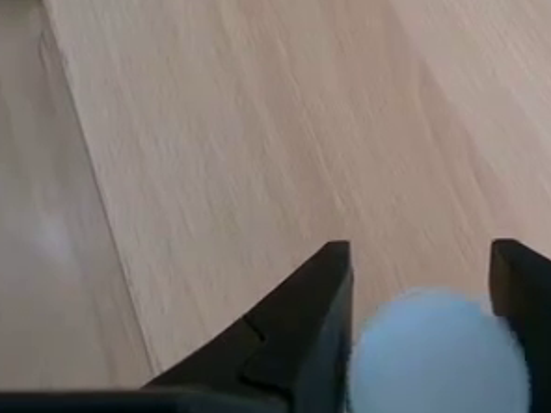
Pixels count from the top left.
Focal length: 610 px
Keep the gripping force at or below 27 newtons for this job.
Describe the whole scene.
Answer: A light wood-grain surface fills most of the view, with a straight edge running down the left side and a duller brownish surface beyond it. At the bottom, black gripper jaws sit on either side of a smooth, rounded, pale blue object.
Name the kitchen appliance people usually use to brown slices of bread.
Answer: a toaster
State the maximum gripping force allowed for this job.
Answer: The maximum gripping force allowed is 27 newtons.
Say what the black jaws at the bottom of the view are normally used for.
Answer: gripping and holding objects
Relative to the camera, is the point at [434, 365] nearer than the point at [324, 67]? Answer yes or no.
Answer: yes
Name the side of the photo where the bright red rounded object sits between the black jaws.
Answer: The rounded object between the jaws is pale blue, not red, and it's at the bottom of the photo, towards the right.
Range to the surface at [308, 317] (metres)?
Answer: Looks like 0.075m.
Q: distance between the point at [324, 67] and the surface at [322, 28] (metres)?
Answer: approx 0.018m
